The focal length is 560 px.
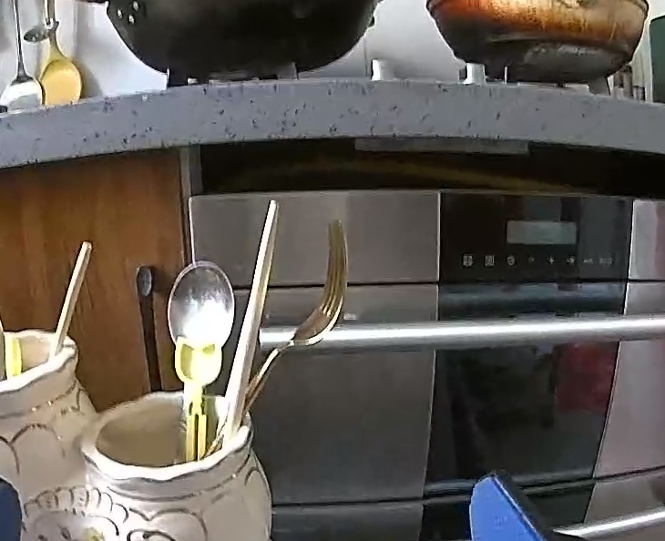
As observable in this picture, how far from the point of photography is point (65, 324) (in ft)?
0.812

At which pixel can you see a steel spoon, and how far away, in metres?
[199,306], 0.290 metres

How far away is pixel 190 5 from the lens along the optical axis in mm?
557

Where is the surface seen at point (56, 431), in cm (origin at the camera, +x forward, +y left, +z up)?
(22.6, 12.5, -7.2)

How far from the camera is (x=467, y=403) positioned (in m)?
0.490

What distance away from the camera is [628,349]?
0.492 meters

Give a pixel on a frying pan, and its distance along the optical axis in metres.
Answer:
(537, 16), 0.599 metres

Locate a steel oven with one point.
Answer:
(510, 349)

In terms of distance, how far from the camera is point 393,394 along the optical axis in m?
0.480

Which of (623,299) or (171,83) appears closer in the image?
(623,299)

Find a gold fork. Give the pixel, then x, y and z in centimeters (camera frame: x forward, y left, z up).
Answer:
(331, 304), at (25.3, 0.1, -1.5)

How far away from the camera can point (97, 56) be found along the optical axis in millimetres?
913

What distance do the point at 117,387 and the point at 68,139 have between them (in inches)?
8.57

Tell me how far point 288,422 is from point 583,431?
11.73 inches

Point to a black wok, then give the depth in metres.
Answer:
(257, 5), 0.565 metres

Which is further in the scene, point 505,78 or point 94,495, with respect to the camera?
point 505,78

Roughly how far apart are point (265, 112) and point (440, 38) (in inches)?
27.87

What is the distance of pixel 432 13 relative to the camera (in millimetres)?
743

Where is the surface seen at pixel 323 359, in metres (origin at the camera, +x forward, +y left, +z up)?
(0.467, 0.007, -0.074)

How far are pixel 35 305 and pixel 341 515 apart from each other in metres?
0.342

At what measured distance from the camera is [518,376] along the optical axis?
0.489 m

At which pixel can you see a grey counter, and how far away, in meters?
[340,114], 0.400 meters

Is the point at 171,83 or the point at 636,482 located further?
the point at 171,83
